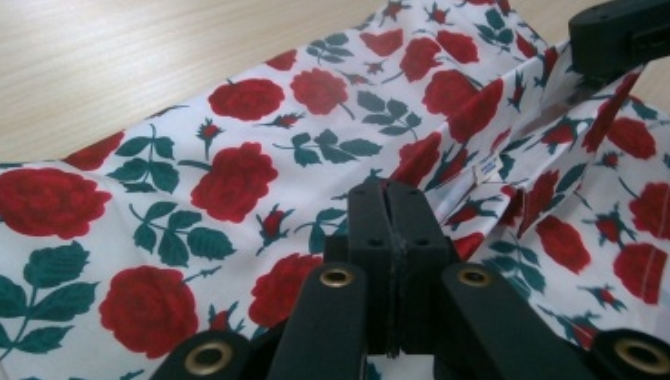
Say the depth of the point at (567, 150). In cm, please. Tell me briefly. Around 16.3 centimeters.
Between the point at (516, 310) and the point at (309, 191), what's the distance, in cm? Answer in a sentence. They're about 13.4 centimeters apart.
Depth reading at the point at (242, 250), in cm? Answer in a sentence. It's about 16.8 centimeters away.
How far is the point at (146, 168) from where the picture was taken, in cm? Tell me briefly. Roughly 18.4 centimeters.
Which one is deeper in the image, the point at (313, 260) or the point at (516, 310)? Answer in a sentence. The point at (313, 260) is further away.
